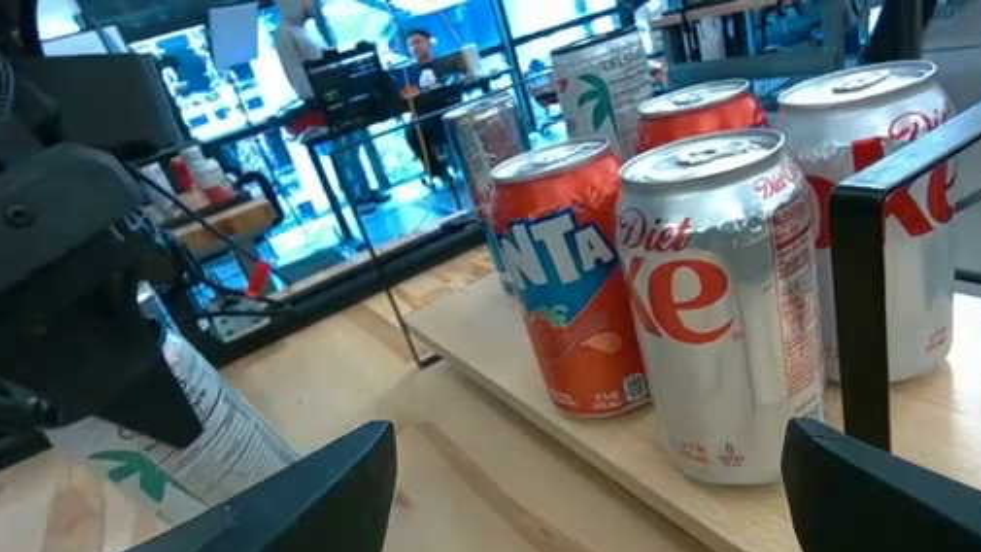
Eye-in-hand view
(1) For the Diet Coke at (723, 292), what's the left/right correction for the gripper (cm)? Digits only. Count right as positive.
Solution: 4.7
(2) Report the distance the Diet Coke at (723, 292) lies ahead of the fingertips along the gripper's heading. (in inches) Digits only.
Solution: 4.0
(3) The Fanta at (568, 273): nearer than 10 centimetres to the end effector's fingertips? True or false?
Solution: false
